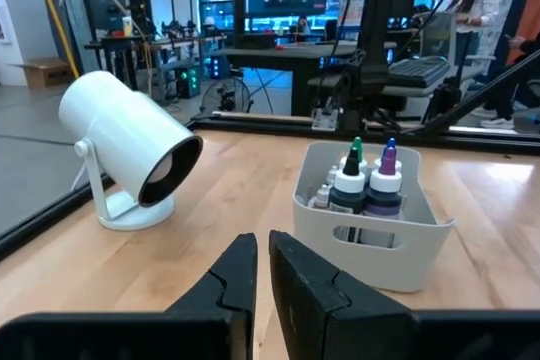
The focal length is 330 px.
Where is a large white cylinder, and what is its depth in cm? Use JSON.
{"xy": [148, 148], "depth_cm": 35.5}
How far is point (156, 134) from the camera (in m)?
0.363
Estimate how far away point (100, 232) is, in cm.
41.6
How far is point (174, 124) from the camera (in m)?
0.383
